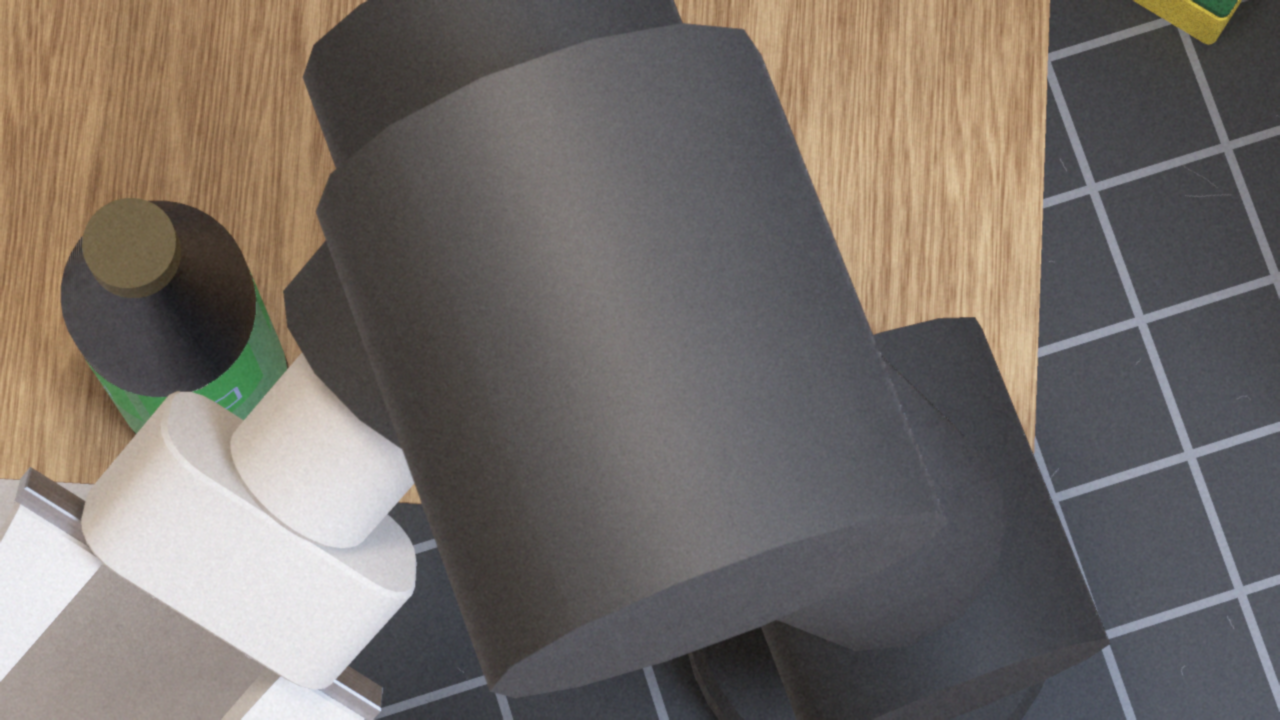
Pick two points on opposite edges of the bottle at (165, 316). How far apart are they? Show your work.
Physical size ≈ 6.2 cm
Edge pixels: (81, 352), (252, 279)
Size in the image = √((252 - 81)² + (352 - 279)²) = 186 px
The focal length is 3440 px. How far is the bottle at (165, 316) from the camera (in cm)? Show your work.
Distance = focal length × physical size / size in the image = 3440 × 6.2 / 186 = 114.7 cm
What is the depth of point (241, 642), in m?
0.996
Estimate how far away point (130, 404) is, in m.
1.199
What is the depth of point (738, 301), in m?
0.706
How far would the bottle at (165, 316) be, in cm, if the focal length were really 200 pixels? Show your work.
Distance = focal length × physical size / size in the image = 200 × 6.2 / 186 = 6.7 cm
